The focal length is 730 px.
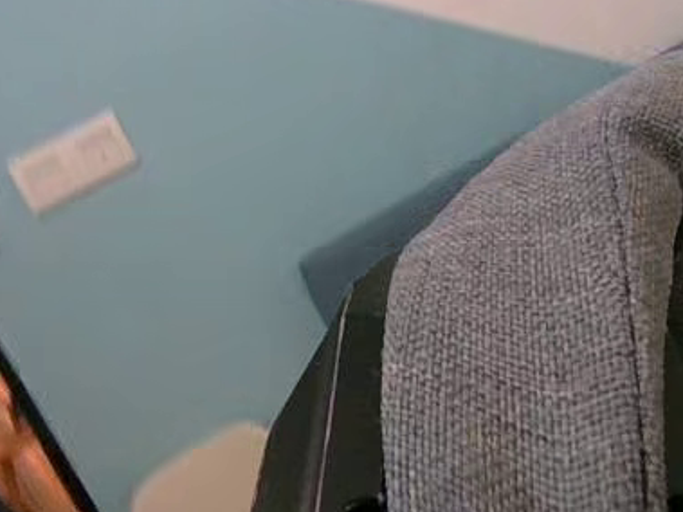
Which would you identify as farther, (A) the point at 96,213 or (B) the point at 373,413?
(A) the point at 96,213

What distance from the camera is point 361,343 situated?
0.256ft

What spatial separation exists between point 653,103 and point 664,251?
0.02 meters

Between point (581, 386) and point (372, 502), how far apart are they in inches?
0.83

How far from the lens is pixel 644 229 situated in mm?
72

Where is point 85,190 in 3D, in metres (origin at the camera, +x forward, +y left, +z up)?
(1.041, 0.348, 0.093)

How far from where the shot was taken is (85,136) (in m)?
1.04

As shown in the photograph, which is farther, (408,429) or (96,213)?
(96,213)

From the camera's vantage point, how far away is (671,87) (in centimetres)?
8.4

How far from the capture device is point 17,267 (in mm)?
1041

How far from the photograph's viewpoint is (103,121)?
3.395 ft

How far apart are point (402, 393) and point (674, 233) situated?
34mm

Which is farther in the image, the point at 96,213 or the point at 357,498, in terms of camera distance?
the point at 96,213

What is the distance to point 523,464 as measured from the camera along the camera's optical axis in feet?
0.21

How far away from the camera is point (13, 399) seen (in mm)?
1051

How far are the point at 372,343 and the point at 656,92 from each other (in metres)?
0.04

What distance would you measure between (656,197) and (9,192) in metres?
1.08

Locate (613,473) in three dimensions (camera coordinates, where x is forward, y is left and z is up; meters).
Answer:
(0.061, -0.023, -0.018)

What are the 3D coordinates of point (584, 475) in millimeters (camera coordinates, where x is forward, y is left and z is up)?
(62, -21, -18)

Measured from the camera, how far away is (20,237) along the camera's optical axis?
1.04 meters

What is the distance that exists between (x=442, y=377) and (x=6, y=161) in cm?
108.4
